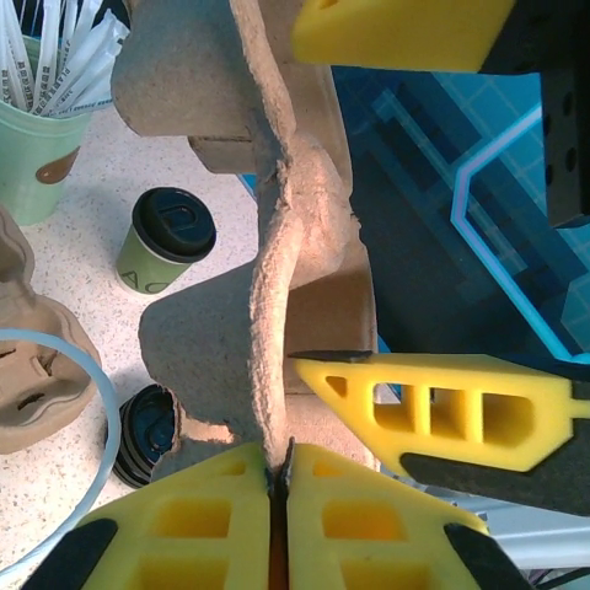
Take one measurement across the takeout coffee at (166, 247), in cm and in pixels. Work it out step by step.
Physical size ≈ 12.2 cm
Opposite edges: (152, 293), (185, 190)
Size in pixels = √((185 - 152)² + (293 - 190)²) = 108 px
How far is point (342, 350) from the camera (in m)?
0.138
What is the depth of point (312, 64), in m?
0.139
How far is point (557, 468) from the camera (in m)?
0.091
